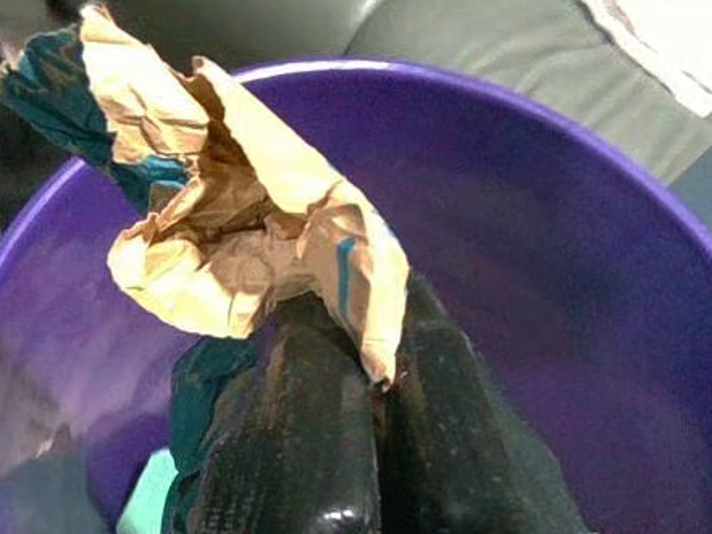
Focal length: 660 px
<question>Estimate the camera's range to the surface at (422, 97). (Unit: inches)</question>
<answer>about 10.4 inches</answer>
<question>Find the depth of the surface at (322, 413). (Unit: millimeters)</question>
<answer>about 64 millimeters</answer>
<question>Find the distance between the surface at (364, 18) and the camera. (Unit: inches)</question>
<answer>about 21.2 inches</answer>
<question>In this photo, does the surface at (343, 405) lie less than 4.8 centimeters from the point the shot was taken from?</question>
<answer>nope</answer>
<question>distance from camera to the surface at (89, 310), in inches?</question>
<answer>about 9.8 inches</answer>
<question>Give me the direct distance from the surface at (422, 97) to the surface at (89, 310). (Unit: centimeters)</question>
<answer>about 15.6 centimeters</answer>
